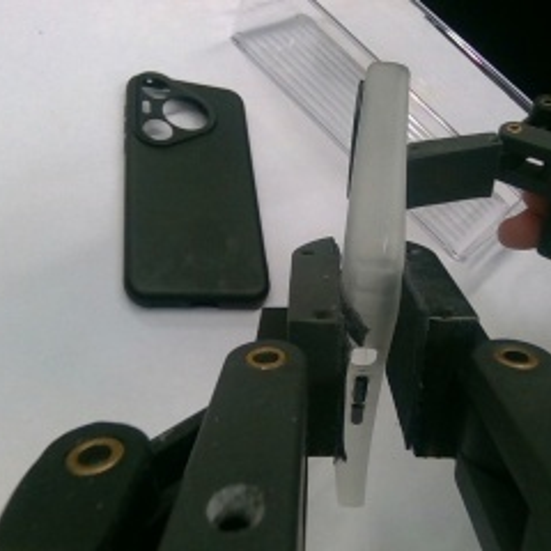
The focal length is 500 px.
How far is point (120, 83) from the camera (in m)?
0.322
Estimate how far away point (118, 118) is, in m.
0.307
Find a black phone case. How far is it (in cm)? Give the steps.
Pixel: (193, 235)
Edges: (127, 190), (253, 190)
Apparent size = 253 − 127 = 126 px
Real size ≈ 7.3 cm
Distance = focal length × real size / apparent size = 500 × 7.3 / 126 = 29.0 cm
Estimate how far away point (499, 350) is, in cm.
7.3
